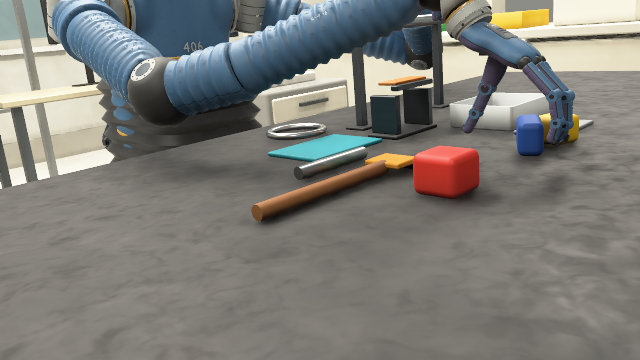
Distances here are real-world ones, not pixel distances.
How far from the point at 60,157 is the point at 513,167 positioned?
17.550ft

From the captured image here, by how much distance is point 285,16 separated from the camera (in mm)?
1607

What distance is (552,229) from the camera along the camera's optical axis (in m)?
0.557

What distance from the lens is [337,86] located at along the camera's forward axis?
313.7 cm

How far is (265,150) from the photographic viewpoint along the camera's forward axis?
104.3 cm

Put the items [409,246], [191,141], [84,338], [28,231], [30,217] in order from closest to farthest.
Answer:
[84,338], [409,246], [28,231], [30,217], [191,141]

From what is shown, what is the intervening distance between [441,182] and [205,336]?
354 mm

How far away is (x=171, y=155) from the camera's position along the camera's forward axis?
1.073 m

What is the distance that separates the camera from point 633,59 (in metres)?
2.747

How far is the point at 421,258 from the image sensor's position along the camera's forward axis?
1.696ft

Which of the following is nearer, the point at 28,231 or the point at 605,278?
the point at 605,278

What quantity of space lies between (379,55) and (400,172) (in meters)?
0.890

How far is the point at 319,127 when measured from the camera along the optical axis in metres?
1.178

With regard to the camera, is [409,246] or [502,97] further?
[502,97]

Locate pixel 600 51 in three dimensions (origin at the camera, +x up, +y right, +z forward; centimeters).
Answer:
(63.3, 138.3, 284.1)

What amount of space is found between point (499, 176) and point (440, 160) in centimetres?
12.9

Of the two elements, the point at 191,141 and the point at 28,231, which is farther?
the point at 191,141

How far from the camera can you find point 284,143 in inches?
42.96

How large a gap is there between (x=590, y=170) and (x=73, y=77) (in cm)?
550.9

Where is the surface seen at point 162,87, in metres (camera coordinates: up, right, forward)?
(0.147, -0.250, 0.916)

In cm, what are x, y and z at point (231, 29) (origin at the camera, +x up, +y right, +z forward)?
(41.3, -24.3, 158.1)

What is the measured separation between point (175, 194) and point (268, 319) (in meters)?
0.412

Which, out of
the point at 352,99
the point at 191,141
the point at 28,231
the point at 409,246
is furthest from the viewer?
the point at 352,99
